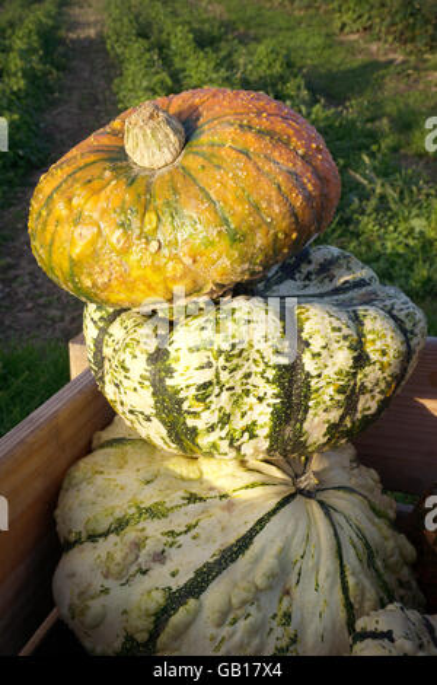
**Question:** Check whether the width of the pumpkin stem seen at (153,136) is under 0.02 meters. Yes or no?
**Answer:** no

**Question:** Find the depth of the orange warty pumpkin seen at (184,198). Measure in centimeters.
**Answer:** 67.7 centimeters

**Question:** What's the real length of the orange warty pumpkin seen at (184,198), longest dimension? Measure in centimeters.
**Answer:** 22.4 centimeters

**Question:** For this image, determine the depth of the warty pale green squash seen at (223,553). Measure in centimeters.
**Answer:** 68.5 centimeters

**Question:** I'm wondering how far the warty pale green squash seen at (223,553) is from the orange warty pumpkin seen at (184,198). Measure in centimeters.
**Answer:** 25.5 centimeters

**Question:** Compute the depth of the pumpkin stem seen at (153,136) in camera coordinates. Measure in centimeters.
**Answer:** 68.4 centimeters

